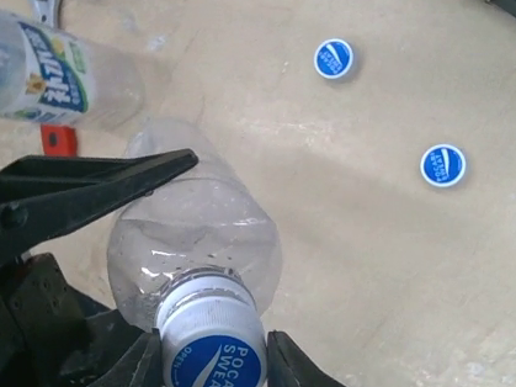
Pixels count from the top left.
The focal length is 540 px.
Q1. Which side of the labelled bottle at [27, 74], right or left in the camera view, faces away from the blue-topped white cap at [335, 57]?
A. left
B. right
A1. A

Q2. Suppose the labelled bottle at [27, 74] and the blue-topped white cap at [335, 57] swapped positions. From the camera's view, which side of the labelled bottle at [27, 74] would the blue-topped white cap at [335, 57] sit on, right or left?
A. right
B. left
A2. B

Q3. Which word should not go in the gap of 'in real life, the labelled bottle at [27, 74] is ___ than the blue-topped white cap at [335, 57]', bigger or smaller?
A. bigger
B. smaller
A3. B

